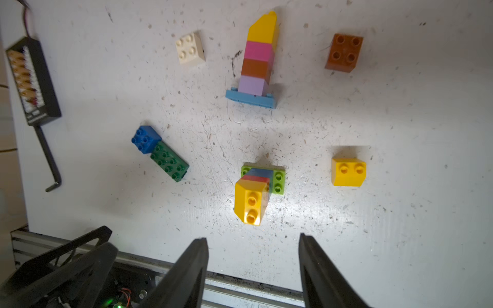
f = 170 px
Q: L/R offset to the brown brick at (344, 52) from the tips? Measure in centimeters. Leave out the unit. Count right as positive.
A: 10.5
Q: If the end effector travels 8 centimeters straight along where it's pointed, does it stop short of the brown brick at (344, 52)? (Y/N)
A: Y
